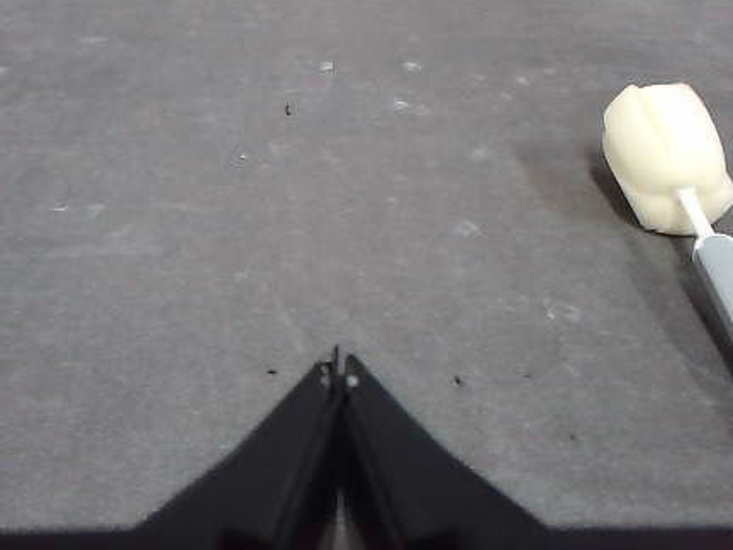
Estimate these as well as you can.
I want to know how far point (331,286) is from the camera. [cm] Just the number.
34.6

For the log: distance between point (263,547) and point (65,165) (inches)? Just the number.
15.5

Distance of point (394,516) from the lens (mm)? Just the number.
83

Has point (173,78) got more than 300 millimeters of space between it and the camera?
yes

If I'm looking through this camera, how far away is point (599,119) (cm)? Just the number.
49.9

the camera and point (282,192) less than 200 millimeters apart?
no

